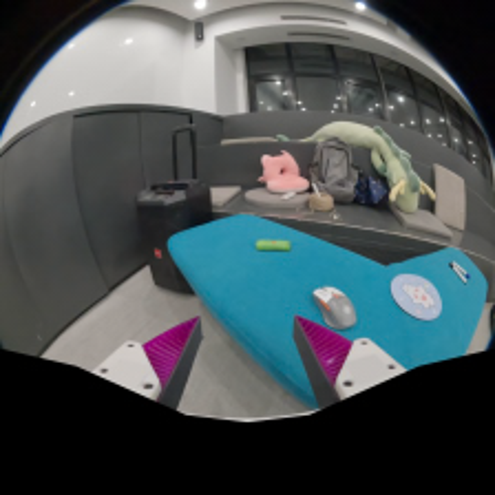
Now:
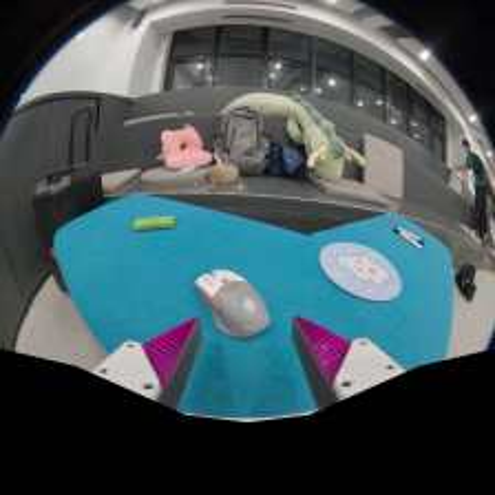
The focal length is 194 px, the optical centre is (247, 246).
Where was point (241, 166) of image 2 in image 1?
[335, 196]
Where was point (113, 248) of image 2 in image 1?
[242, 261]
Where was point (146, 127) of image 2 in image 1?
[244, 148]
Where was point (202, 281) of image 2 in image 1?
[318, 293]
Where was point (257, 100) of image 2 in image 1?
[343, 130]
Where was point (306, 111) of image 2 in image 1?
[386, 143]
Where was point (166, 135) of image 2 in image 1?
[266, 160]
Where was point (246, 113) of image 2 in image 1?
[336, 144]
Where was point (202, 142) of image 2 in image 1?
[299, 169]
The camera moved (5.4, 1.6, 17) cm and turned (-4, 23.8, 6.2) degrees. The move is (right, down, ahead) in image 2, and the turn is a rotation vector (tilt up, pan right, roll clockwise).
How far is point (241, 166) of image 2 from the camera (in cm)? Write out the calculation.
Match in image 1: (335, 196)
Lens distortion: too large to triangulate
Estimated depth ≈ 101.9 cm
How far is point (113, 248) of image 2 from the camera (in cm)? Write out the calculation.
Match in image 1: (242, 261)
Lens distortion: too large to triangulate
Estimated depth ≈ 36.3 cm
